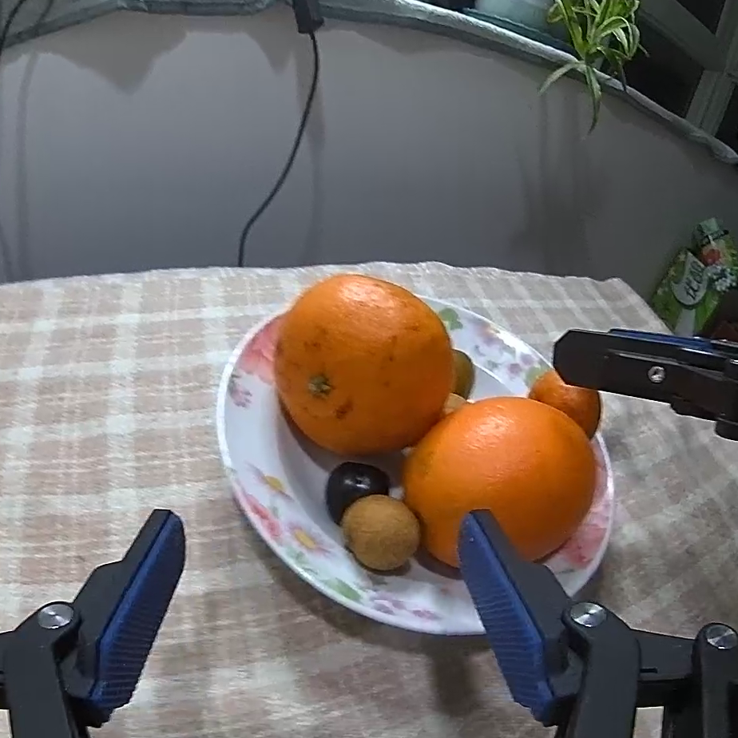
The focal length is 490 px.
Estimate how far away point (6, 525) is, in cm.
16.1
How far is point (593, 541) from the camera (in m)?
0.170
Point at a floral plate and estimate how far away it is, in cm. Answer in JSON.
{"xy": [275, 469], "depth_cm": 18.2}
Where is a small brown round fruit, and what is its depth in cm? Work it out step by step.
Position in the image: (382, 533)
Opposite edges: (352, 504), (408, 560)
Size in the image = √((408 - 352)² + (560 - 504)²) = 79 px
Real size ≈ 2.7 cm
Depth = focal length · real size / size in the image = 490 · 2.7 / 79 = 16.7 cm
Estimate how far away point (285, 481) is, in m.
0.181
